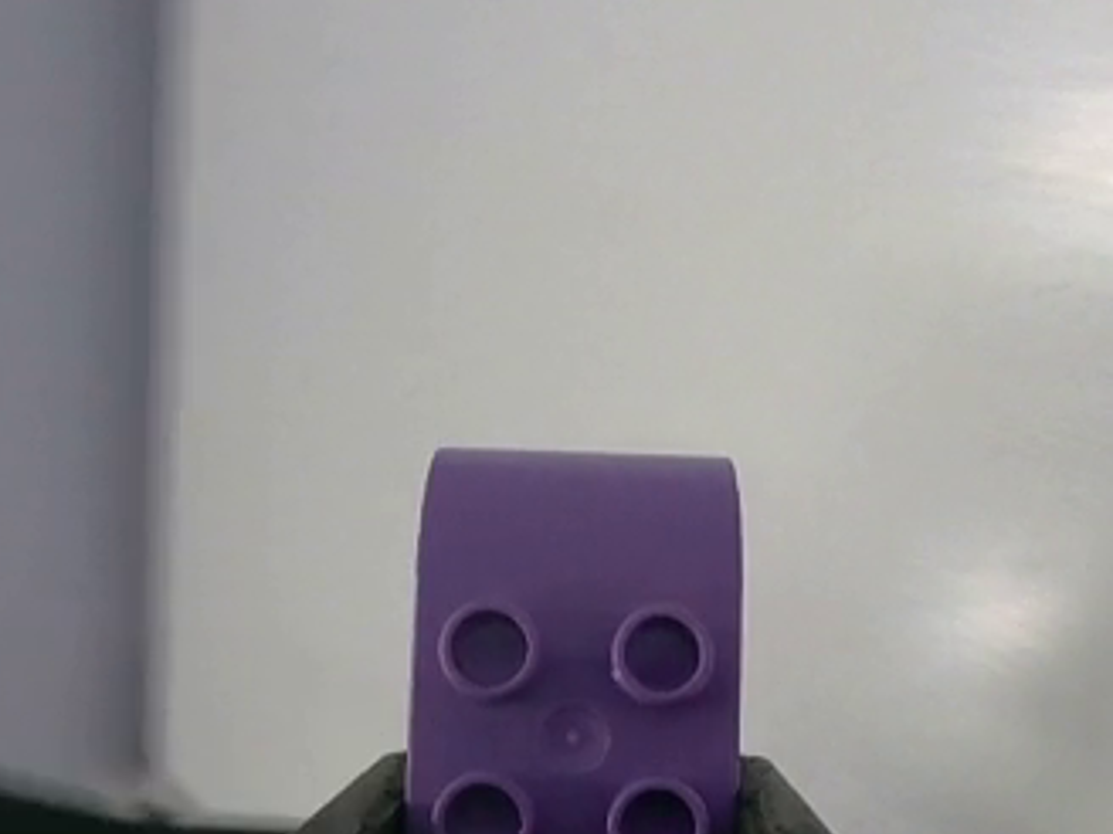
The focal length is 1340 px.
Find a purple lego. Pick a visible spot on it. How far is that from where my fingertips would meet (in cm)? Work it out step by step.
Where the fingertips would meet: pixel (576, 786), depth ~ 14.9 cm
Purple lego: pixel (578, 574), depth ~ 12.9 cm
Ahead = object depth - fingertip depth = 12.9 - 14.9 = -2.0 cm
Right of the fingertips ~ 0.1 cm
Down from the fingertips ~ -2.3 cm
Distance = sqrt(ahead**2 + right**2 + down**2) = sqrt((-2.0)**2 + 0.1**2 + (-2.3)**2) = 3.0 cm
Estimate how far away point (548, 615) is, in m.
0.128
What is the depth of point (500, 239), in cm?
48.3
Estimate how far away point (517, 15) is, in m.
0.459
